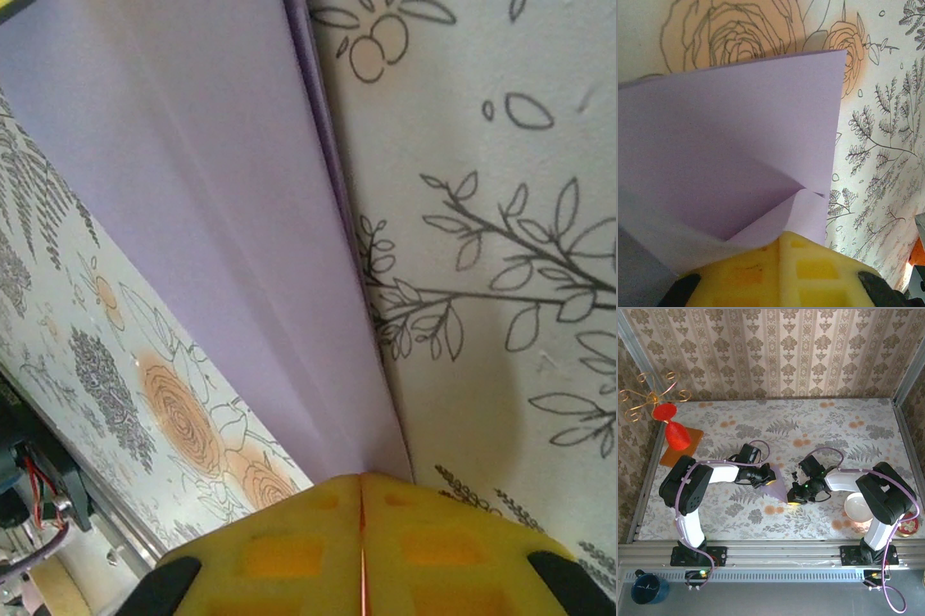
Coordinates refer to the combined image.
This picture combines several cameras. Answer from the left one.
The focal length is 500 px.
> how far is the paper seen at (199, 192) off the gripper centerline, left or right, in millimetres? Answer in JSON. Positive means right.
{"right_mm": -29}
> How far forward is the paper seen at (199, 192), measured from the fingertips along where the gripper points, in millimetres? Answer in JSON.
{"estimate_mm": 19}
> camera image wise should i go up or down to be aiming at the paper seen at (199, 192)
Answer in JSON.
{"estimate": "up"}
